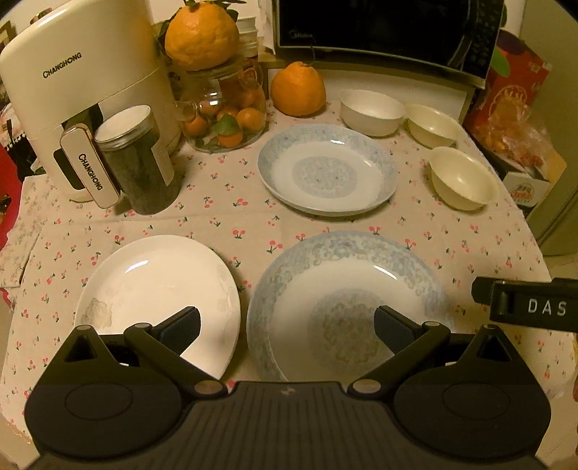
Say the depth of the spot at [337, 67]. The depth is 0.399 m.
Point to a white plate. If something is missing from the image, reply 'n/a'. [155, 285]
